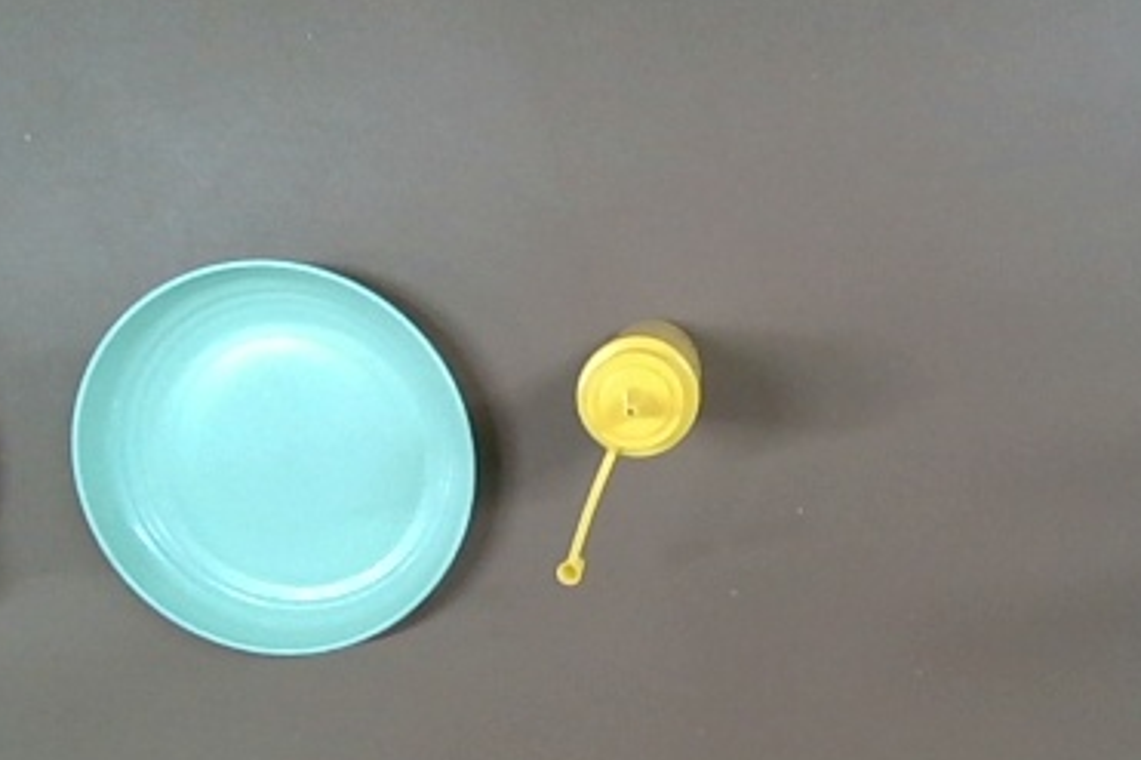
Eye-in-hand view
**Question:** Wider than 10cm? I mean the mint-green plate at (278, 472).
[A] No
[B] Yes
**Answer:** B

